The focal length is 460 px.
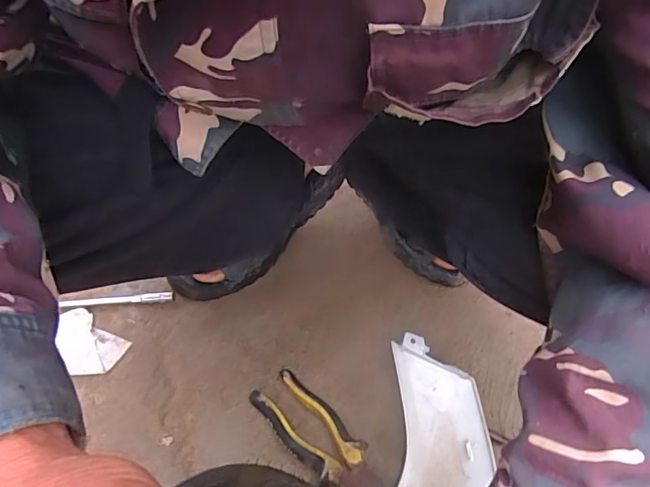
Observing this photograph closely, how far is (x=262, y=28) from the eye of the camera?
21.0 centimetres

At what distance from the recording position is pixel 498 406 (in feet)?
1.62

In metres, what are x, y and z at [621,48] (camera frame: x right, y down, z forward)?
(0.137, -0.090, 0.199)

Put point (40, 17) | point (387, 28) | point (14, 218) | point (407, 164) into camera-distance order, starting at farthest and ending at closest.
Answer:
point (407, 164), point (40, 17), point (14, 218), point (387, 28)

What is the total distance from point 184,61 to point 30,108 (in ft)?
0.53

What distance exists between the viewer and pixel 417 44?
8.19 inches

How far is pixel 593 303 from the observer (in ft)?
0.79

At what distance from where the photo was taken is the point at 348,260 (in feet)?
2.18

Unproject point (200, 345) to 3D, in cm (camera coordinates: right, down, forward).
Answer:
(-13.7, 11.7, 55.4)

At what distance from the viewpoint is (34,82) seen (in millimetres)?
344

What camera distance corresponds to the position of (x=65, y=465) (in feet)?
0.57

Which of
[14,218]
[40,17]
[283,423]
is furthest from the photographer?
[283,423]

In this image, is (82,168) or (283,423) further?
(283,423)

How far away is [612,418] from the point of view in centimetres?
21.2

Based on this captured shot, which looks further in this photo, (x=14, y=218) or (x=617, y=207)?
(x=14, y=218)

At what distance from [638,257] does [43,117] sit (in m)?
0.38

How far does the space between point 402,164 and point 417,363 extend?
0.20m

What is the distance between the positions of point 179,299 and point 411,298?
0.29 metres

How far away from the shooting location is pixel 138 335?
0.56 metres

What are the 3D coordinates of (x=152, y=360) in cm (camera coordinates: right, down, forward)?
(-18.4, 12.9, 54.0)

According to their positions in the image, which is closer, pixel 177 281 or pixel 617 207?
pixel 617 207

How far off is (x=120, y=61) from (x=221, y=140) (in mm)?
112

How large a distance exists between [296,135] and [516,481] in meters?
0.28
